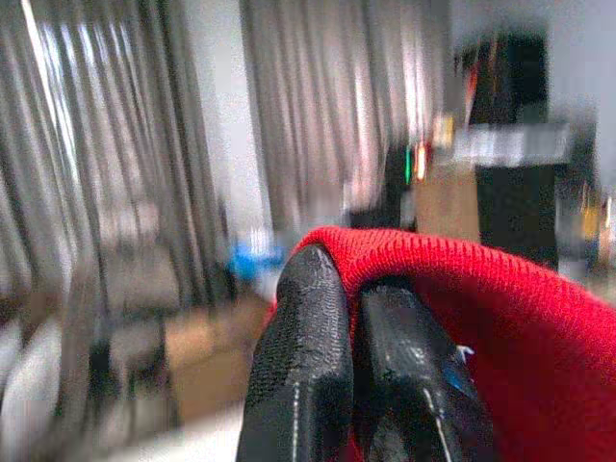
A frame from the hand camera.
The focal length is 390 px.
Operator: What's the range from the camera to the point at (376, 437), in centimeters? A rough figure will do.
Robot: It's 6 centimeters away.
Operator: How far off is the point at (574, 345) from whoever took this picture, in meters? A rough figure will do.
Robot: It's 0.06 meters away.
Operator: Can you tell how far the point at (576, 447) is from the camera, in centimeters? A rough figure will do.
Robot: About 7 centimeters from the camera.
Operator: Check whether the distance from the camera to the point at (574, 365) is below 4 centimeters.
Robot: No
